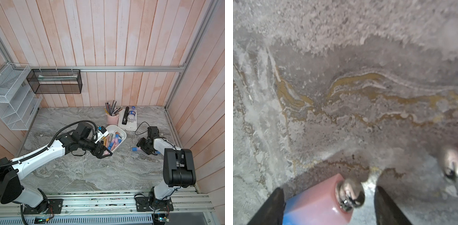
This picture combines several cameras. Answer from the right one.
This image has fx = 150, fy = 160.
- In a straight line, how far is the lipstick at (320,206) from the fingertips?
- 0.8 centimetres
